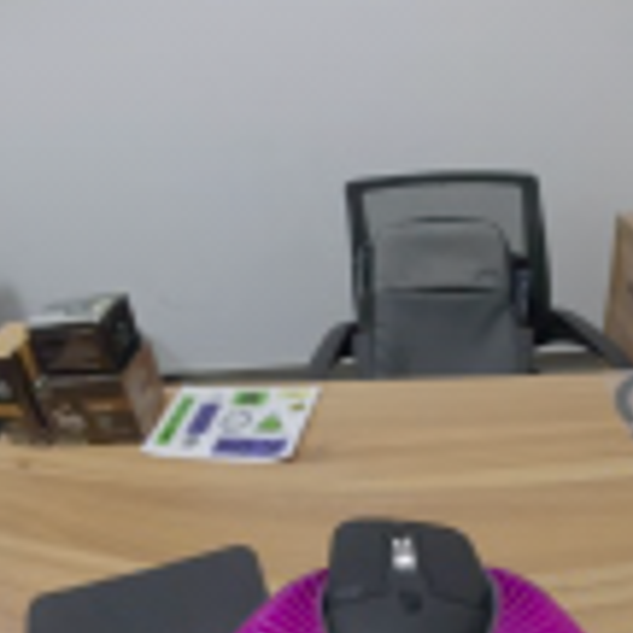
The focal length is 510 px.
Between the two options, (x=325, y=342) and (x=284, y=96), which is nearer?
(x=325, y=342)

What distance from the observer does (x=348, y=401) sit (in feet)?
2.051

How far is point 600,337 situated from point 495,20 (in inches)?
42.12

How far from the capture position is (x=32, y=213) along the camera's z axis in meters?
1.908

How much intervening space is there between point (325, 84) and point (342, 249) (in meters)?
0.569

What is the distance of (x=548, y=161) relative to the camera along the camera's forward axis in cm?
150.7

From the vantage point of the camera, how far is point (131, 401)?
22.98 inches

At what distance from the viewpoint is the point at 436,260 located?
0.976 m

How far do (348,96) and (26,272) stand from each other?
1.564 meters

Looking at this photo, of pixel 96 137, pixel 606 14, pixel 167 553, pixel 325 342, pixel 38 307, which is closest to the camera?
pixel 167 553

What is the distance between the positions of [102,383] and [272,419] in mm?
214

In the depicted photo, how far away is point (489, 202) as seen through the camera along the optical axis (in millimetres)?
1059

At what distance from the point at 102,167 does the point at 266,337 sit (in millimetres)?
937

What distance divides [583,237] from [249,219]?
45.67 inches

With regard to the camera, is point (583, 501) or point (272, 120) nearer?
point (583, 501)

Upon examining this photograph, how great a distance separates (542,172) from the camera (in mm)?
1525

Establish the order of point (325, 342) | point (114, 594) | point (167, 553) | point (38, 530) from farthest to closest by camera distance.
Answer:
1. point (325, 342)
2. point (38, 530)
3. point (167, 553)
4. point (114, 594)

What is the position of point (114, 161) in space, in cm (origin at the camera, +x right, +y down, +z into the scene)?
(-77.9, -59.2, 176.4)

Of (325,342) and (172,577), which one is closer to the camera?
(172,577)

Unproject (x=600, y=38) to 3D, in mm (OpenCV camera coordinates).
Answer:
(841, -938, 1281)

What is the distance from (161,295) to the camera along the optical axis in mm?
1976

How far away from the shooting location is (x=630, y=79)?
131.6 cm

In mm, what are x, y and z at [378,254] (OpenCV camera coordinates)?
(116, -120, 986)
